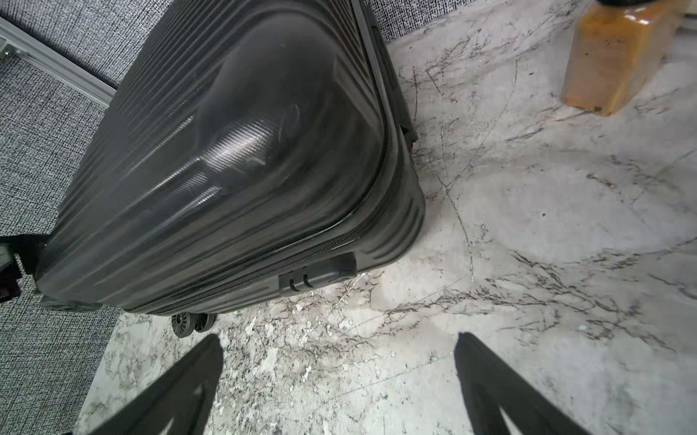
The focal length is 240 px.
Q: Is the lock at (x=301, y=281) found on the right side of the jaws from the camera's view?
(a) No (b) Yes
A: (a)
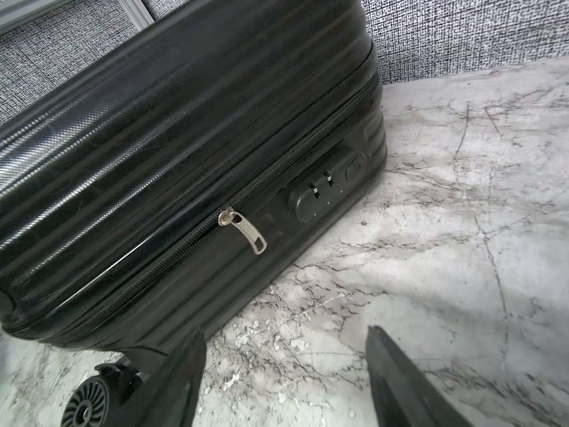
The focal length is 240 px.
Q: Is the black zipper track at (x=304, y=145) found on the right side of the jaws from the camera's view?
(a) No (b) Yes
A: (b)
